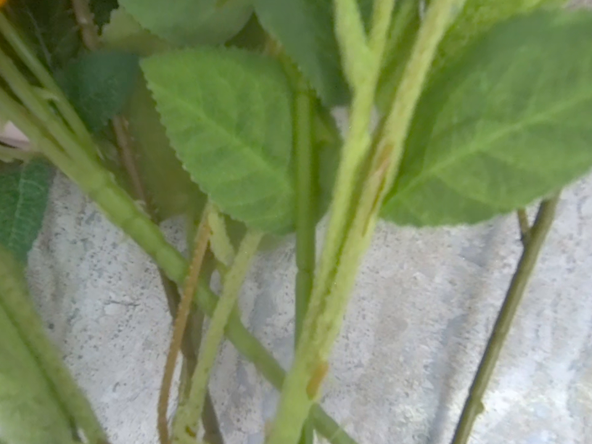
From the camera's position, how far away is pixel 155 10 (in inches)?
4.48

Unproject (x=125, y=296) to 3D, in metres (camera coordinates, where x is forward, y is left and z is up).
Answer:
(0.135, 0.058, -0.024)

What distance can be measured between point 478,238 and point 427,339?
0.033 metres

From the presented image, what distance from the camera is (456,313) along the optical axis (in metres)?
0.130

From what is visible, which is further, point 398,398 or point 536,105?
point 398,398

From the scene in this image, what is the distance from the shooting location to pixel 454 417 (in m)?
0.127

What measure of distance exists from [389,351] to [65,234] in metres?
0.115

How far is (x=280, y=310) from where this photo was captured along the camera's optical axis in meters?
0.133

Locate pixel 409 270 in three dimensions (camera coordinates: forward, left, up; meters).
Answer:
(0.132, -0.036, -0.015)

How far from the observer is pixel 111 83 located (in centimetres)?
11.2

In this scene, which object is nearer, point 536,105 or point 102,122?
point 536,105

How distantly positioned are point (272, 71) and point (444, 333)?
0.090 meters

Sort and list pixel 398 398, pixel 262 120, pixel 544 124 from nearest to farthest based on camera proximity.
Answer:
pixel 544 124
pixel 262 120
pixel 398 398

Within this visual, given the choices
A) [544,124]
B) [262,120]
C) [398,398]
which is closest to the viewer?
[544,124]

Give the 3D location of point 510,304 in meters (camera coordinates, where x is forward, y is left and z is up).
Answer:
(0.130, -0.066, -0.025)

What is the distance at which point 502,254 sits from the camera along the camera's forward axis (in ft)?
0.432

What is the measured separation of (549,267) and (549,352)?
2.5cm

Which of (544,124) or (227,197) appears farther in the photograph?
(227,197)

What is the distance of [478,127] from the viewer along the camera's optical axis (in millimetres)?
65

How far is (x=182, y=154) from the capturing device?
0.093 m

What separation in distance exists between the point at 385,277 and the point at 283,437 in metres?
0.067

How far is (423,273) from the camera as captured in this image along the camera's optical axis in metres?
0.132

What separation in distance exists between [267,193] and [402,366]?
7.5cm
